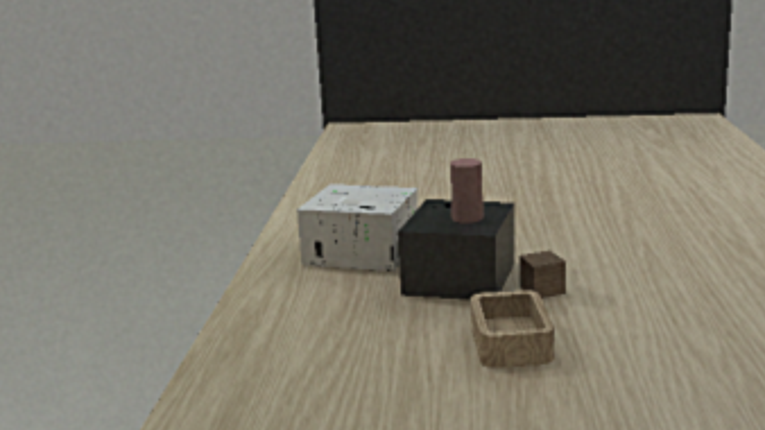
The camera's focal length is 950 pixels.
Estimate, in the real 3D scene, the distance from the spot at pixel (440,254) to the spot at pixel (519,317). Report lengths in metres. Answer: 0.124m
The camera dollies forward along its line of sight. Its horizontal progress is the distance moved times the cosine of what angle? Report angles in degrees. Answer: 18°
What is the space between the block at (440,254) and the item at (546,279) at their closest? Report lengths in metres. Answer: 0.019m
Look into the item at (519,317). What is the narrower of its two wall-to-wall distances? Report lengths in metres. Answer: 0.057m
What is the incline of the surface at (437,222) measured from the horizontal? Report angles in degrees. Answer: 1°
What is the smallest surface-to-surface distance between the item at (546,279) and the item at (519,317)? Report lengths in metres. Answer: 0.056m
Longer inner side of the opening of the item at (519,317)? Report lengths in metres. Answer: 0.090m
